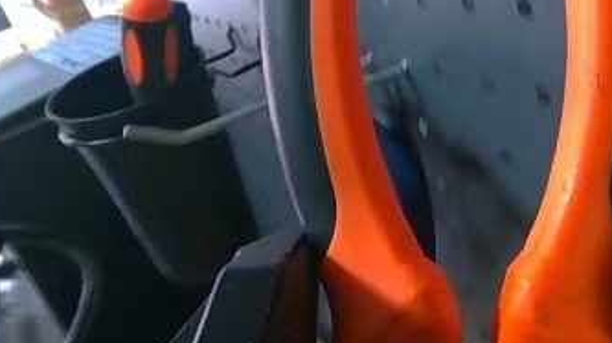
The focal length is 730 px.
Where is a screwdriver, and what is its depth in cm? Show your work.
Pixel: (157, 48)
Edges: (122, 47), (190, 31)
Apparent span = sqrt((190 - 122)^2 + (47 - 31)^2) = 70 px
True span ≈ 3.3 cm
Depth = focal length * true span / apparent span = 730 * 3.3 / 70 = 34.4 cm
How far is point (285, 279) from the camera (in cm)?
8.5
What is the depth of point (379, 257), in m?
0.090
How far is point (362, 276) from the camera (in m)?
0.090
